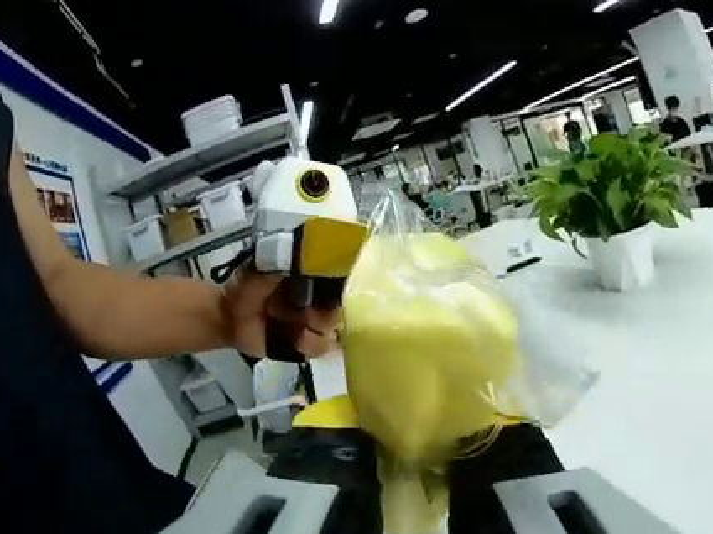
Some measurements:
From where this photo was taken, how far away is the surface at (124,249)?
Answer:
around 2.26 m
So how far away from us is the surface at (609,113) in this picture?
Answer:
around 4.19 m
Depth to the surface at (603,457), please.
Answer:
around 0.27 m
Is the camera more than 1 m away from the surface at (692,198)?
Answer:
yes
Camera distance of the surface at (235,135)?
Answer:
around 1.98 m
